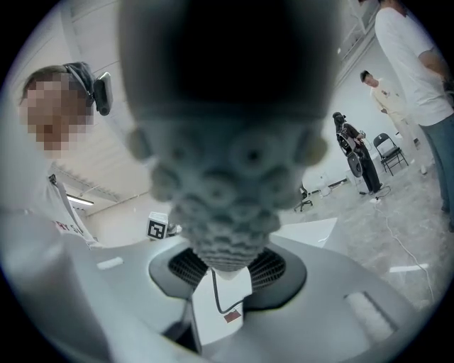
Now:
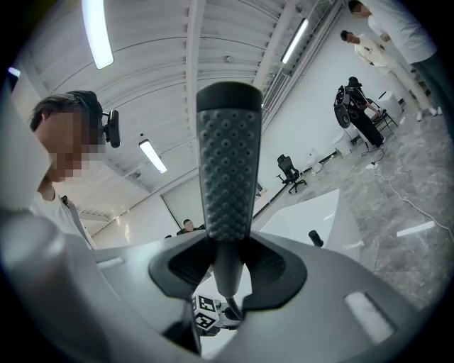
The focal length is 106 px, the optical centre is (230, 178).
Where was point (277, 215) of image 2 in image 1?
[279, 229]
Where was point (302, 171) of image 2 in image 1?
[310, 191]
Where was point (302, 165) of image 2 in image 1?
[312, 186]
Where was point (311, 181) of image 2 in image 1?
[317, 203]
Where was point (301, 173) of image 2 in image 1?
[309, 193]
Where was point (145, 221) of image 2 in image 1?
[152, 209]
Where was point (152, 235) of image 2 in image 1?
hidden
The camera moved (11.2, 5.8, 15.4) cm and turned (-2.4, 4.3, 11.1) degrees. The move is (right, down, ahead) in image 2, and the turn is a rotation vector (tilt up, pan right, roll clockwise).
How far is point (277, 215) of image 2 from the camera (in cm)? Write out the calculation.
In image 1: (279, 229)
Lens distortion: too large to triangulate
Depth by eye ≈ 112.7 cm
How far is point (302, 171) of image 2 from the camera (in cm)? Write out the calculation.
In image 1: (310, 191)
Lens distortion: too large to triangulate
Depth by eye ≈ 384.7 cm
